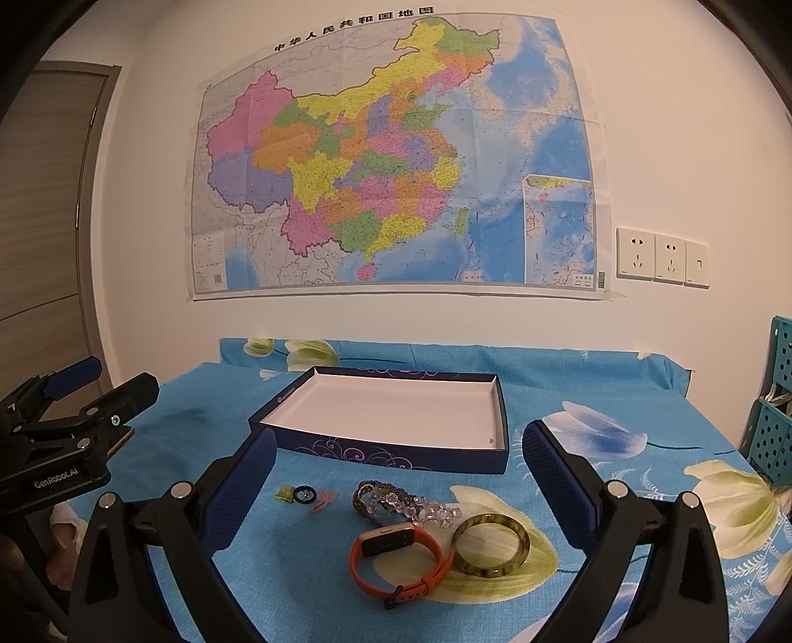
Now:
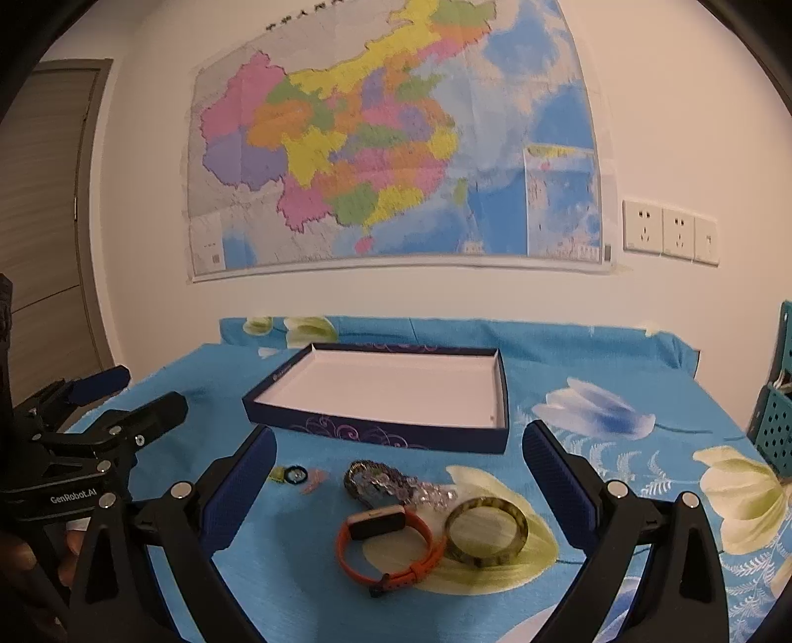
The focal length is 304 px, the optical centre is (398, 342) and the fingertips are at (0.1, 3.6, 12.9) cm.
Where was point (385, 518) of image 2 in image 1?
[395, 534]
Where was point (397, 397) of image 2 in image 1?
[400, 421]
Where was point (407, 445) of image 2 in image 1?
[411, 467]
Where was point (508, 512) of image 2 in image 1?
[511, 528]
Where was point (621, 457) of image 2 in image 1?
[615, 475]
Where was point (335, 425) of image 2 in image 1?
[342, 447]
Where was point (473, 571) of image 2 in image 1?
[479, 581]
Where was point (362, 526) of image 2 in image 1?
[373, 542]
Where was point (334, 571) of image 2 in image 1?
[344, 585]
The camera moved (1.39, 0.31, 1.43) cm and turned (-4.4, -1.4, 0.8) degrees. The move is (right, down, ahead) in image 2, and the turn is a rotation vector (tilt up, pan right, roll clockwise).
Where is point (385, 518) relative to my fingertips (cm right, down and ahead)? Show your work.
Same point in image 1: (395, 534)
Lens distortion: too large to triangulate
Estimated depth ≈ 18.7 cm
Right of the camera ≈ -0.9 cm
Down from the camera ≈ 12.3 cm
From the fingertips = (right, down, depth) - fingertips = (-0.9, 12.3, 18.7) - (0.1, 3.6, 12.9) = (-1.0, 8.7, 5.8) cm
Between the fingers? no
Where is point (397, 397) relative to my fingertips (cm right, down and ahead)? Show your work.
Same point in image 1: (400, 421)
Lens distortion: small
Corrected for the turn = (400, 421) rotated by (4.4, 1.4, -0.8) degrees = (408, 396)
Parallax in x = 408 - 397 = 11 px
Pixels from centre = 408 - 398 = 10 px
Depth = (focal length * move right - pixels from centre * move ahead) / parallax = (304 * 1.39 - 10 * 1.43) / 11 = (422.56 - 14.3) / 11 = 408.26 / 11 = 37.1 cm
Right of the camera ≈ 0.0 cm
Down from the camera ≈ 6.9 cm
From the fingertips = (right, down, depth) - fingertips = (0.0, 6.9, 37.1) - (0.1, 3.6, 12.9) = (-0.1, 3.3, 24.2) cm
Between the fingers? no
